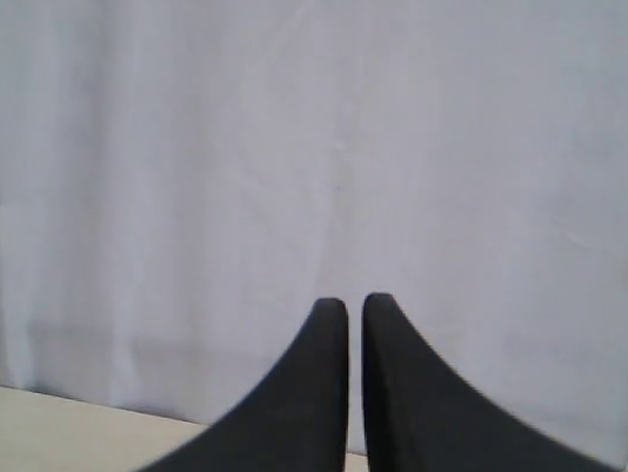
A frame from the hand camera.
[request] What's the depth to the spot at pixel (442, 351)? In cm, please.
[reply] around 79.3 cm
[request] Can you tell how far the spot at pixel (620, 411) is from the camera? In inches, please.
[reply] around 30.5 in
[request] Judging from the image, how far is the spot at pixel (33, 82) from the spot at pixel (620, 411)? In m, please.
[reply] around 0.892 m
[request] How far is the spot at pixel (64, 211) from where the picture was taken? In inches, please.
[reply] around 32.6 in
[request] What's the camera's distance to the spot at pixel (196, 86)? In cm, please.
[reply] around 74.8 cm
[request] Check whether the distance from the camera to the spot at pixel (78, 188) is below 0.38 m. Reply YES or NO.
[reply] NO
